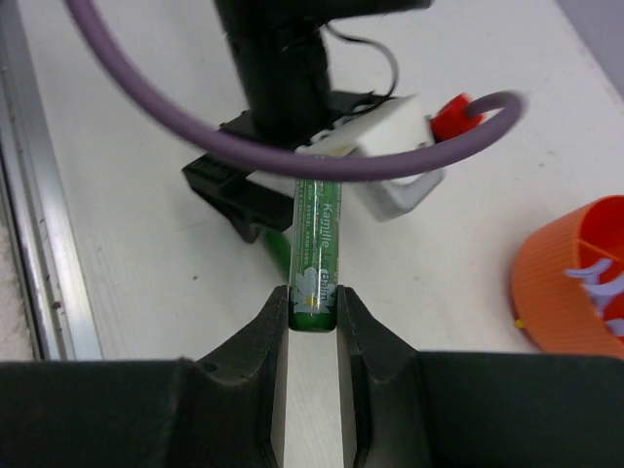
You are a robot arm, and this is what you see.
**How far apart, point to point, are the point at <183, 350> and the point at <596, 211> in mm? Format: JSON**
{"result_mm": 368}

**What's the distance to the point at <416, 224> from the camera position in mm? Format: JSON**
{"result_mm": 377}

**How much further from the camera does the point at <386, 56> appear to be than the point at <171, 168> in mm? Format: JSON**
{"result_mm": 111}

